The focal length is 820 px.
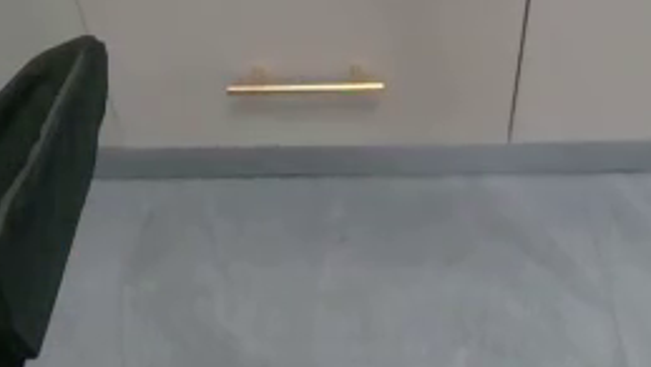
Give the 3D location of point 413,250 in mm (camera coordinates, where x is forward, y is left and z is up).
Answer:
(923, -97, -72)

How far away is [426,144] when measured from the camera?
875 millimetres

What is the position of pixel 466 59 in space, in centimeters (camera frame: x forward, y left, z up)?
(78.0, -13.5, 12.0)

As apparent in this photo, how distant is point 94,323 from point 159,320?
7.1 cm

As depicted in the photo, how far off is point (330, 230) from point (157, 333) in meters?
0.217

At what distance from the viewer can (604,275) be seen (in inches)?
34.77

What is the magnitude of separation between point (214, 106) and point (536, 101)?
33.0 cm

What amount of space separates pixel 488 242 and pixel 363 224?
0.143m

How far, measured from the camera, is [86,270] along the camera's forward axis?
0.954 meters

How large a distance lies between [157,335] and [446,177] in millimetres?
368

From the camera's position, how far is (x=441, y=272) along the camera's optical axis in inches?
35.51

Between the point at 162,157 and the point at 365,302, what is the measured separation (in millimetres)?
308

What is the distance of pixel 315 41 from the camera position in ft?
2.534

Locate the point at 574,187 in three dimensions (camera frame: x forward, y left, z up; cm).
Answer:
(95.3, -28.9, -0.4)

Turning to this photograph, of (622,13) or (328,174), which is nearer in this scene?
(622,13)

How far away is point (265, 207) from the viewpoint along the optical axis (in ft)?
3.235

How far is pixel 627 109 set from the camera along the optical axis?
2.700 feet

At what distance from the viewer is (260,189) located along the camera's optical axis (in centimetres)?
100.0

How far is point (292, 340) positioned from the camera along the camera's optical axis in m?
0.871
